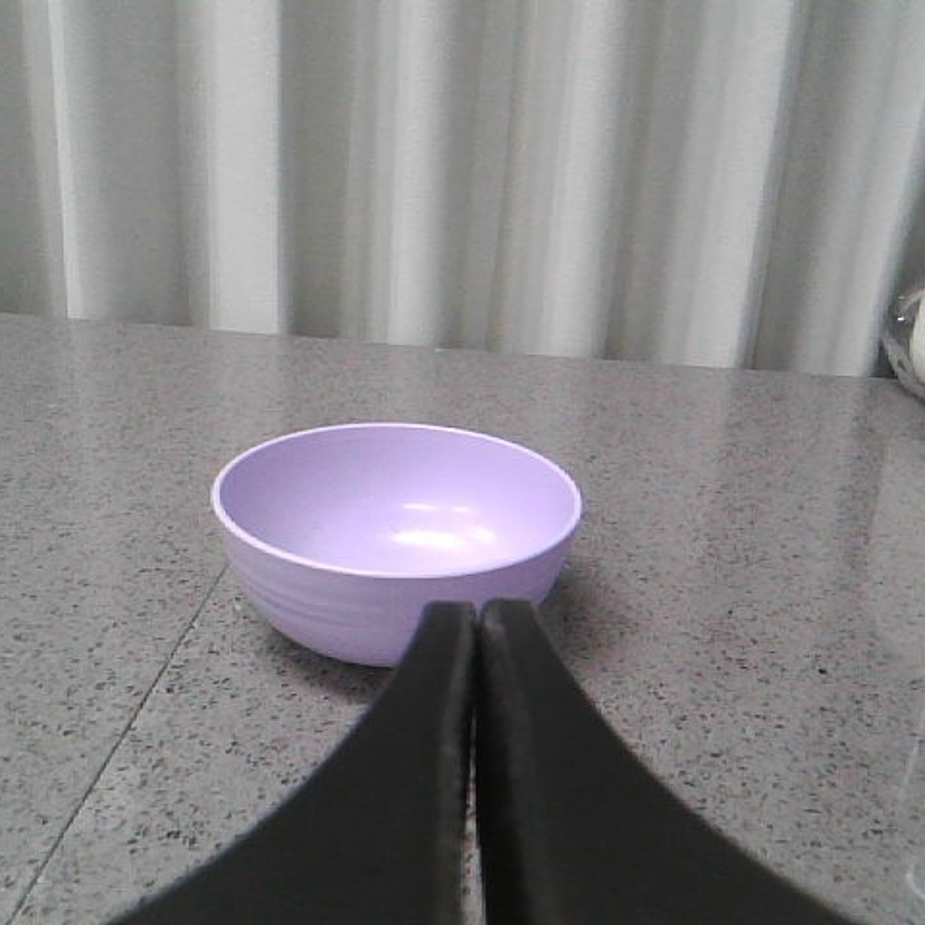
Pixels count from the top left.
Seen from the wrist camera, the round lavender plastic bowl is offset from the fingertips by 0.050 metres left.
The forward distance from the fingertips along the gripper's pointing direction to the round lavender plastic bowl is 0.260 metres.
